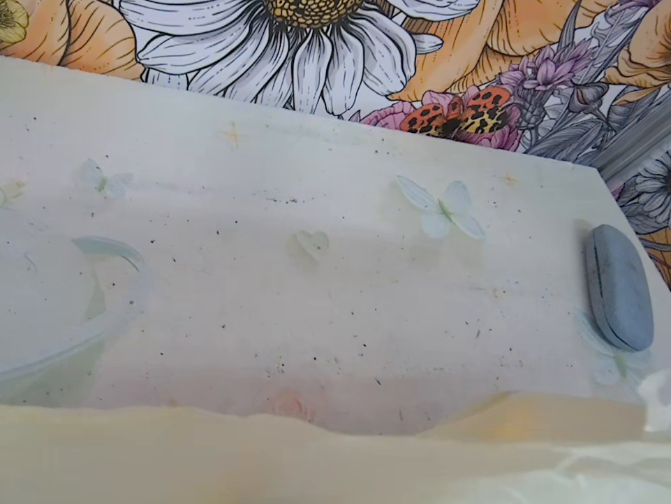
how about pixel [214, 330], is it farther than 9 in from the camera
yes
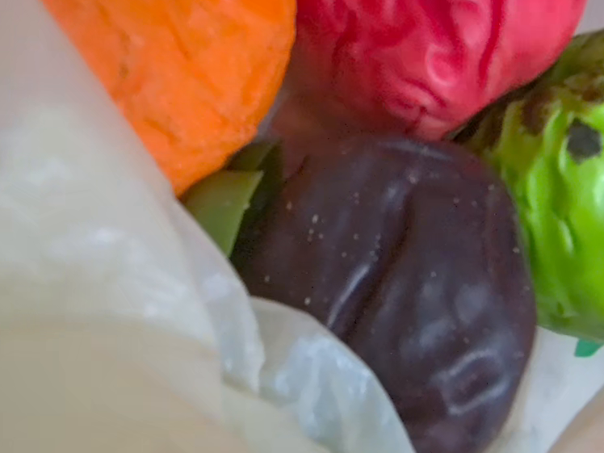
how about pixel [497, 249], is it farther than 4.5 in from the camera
no
